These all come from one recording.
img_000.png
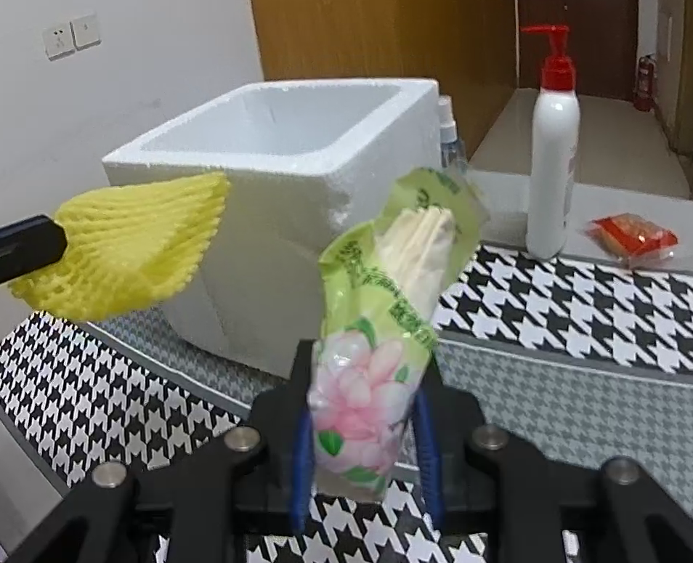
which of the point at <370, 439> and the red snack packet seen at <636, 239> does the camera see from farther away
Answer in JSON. {"answer": "red snack packet seen at <636, 239>"}
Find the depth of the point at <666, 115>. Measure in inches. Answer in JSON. {"answer_in": 89.6}
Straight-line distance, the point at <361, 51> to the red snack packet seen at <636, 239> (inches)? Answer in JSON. {"answer_in": 49.8}
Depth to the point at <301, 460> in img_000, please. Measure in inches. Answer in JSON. {"answer_in": 3.1}
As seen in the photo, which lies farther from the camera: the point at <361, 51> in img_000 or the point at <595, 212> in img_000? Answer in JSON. {"answer": "point at <361, 51> in img_000"}
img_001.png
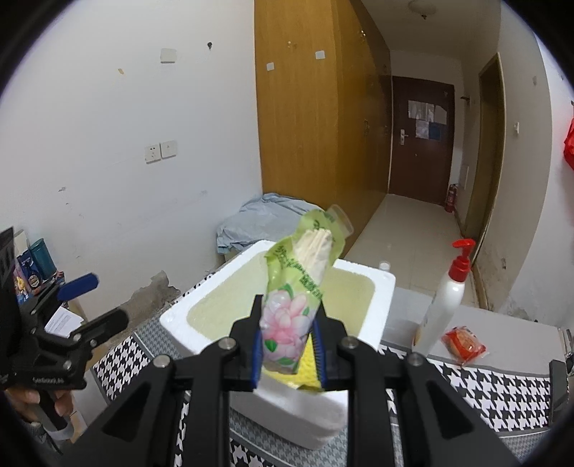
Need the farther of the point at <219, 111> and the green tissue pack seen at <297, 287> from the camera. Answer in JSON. {"answer": "point at <219, 111>"}
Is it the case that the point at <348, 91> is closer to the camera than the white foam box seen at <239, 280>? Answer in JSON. {"answer": false}
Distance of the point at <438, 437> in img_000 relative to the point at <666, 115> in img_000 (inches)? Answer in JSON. {"answer_in": 128.3}
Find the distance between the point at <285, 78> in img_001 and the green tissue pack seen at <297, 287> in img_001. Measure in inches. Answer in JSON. {"answer_in": 57.7}
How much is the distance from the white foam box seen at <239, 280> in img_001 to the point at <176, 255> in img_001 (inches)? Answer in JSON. {"answer_in": 41.3}
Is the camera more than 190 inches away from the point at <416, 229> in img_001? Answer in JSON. {"answer": false}
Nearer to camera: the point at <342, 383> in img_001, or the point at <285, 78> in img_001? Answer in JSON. {"answer": "point at <342, 383> in img_001"}
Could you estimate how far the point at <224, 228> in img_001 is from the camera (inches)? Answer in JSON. {"answer_in": 50.2}
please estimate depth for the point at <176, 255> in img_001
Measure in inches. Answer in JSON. {"answer_in": 44.2}
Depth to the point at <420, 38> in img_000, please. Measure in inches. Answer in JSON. {"answer_in": 54.6}
